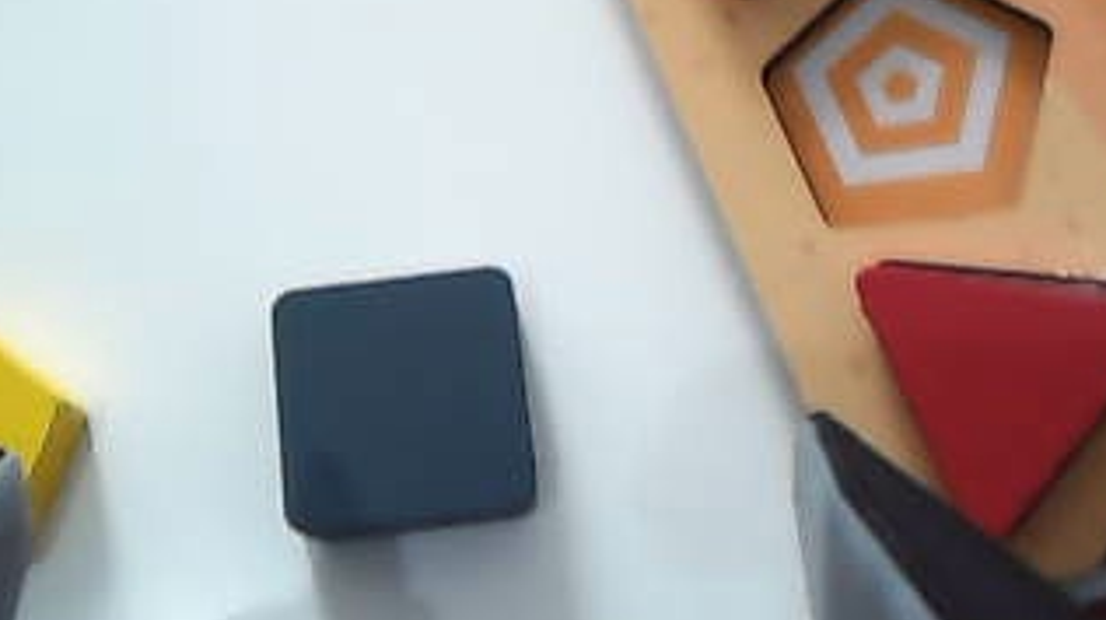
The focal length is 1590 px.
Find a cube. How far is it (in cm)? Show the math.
Position in the image: (404, 401)
Endpoints: (387, 276), (415, 531)
Size in pixels = sqrt((415 - 387)**2 + (531 - 276)**2) = 257 px
Physical size ~ 3.2 cm
Depth = focal length * physical size / size in pixels = 1590 * 3.2 / 257 = 19.8 cm
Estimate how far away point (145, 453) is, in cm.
21.6
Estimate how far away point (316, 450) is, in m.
0.202
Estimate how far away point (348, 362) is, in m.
0.204
